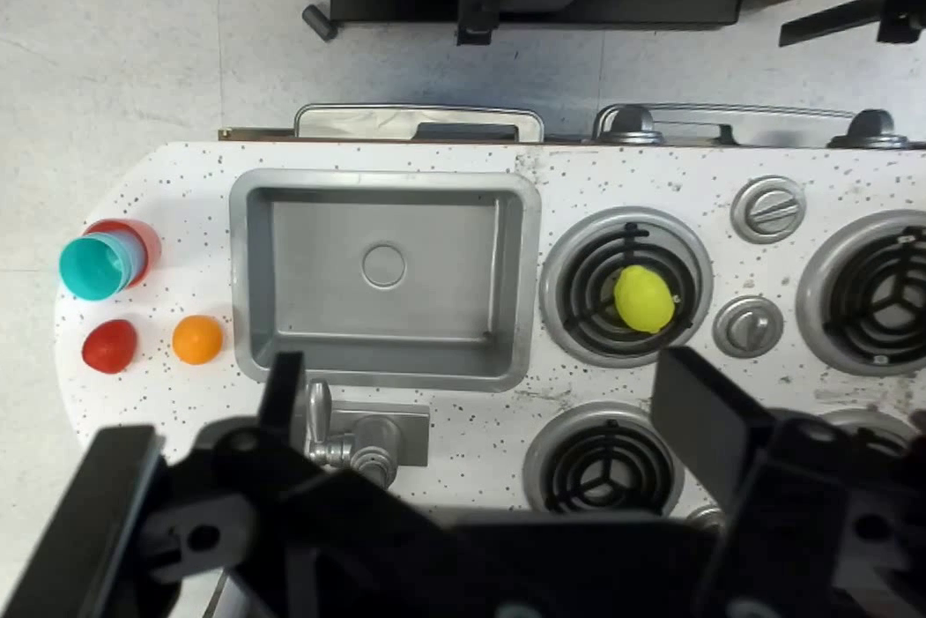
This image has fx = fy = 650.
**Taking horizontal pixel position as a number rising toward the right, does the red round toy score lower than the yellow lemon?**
Yes.

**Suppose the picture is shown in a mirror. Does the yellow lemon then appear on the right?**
No.

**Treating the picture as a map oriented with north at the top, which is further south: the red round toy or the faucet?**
The faucet.

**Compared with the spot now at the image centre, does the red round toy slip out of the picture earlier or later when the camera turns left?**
Later.

